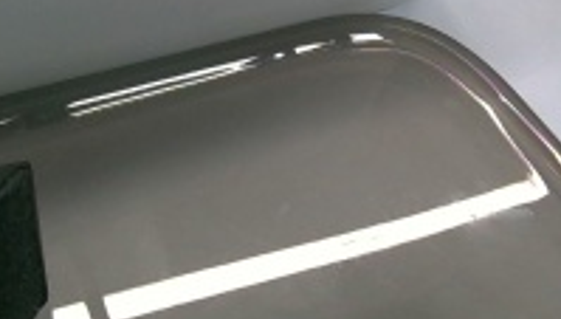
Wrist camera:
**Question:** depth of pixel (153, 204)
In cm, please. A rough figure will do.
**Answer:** 12cm

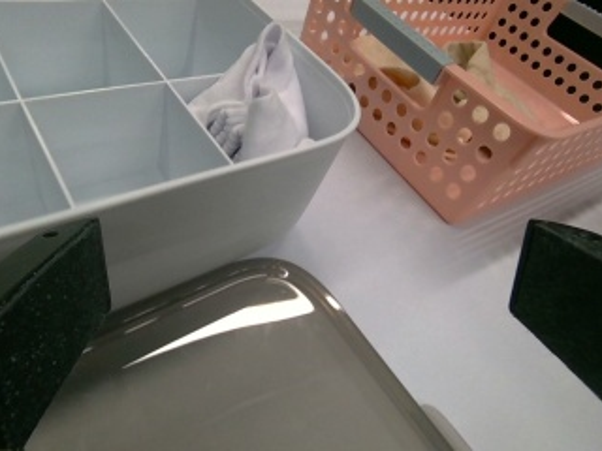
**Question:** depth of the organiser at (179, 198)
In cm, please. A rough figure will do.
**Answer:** 12cm

